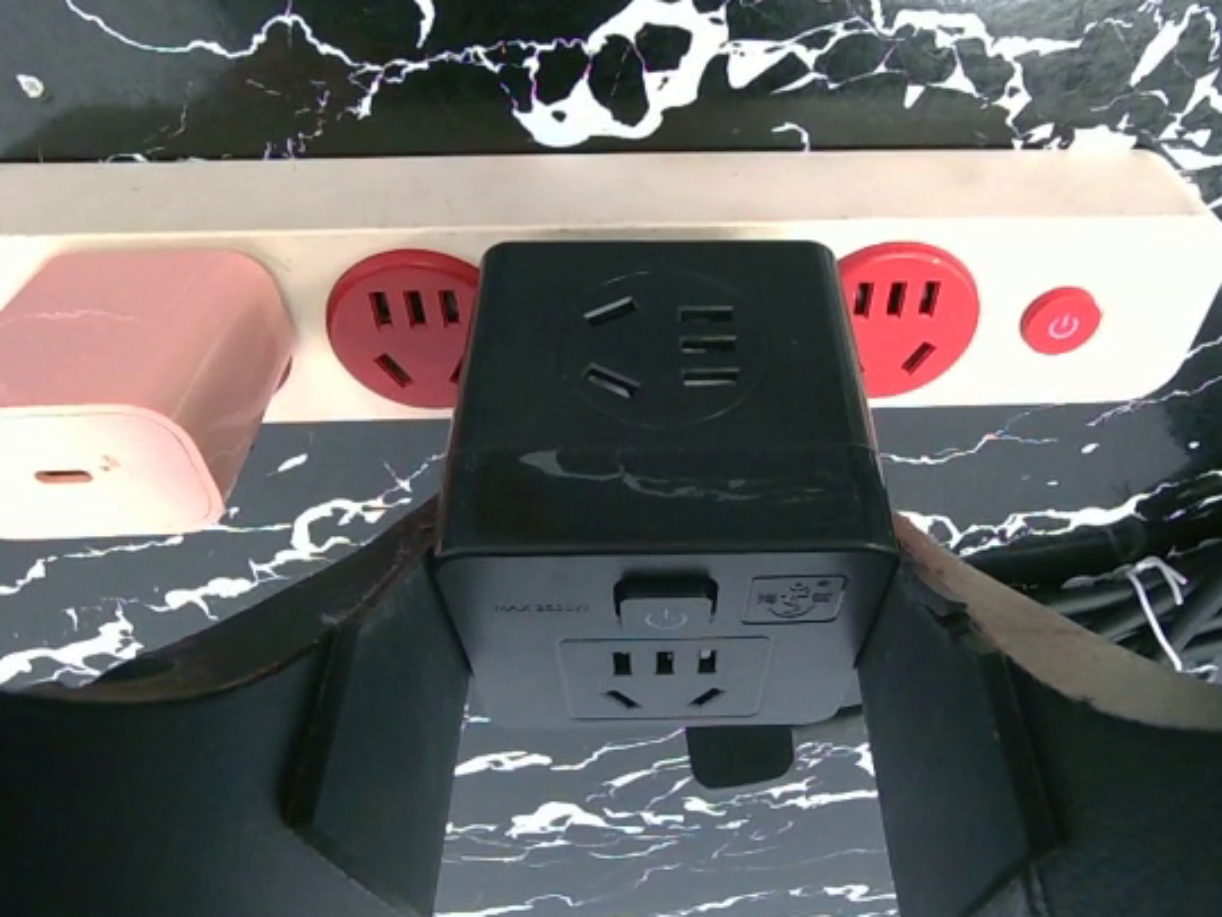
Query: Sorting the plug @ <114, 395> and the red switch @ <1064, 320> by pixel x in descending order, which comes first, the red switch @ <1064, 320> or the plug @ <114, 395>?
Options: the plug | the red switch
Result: the red switch
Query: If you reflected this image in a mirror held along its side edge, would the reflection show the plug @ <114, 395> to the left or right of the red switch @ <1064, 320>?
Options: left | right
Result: right
